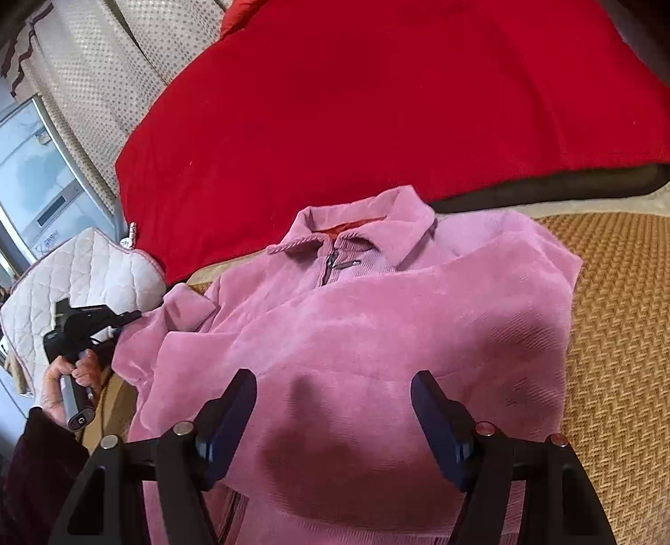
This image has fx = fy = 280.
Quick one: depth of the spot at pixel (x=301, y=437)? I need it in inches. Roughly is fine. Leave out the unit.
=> 5
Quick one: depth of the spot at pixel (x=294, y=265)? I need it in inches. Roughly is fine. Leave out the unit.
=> 13
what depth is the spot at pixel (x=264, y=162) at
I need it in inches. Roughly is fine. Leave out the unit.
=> 17
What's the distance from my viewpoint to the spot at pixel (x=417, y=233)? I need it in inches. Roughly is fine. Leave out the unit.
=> 10
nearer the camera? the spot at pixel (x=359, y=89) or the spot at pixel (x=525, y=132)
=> spot at pixel (x=525, y=132)
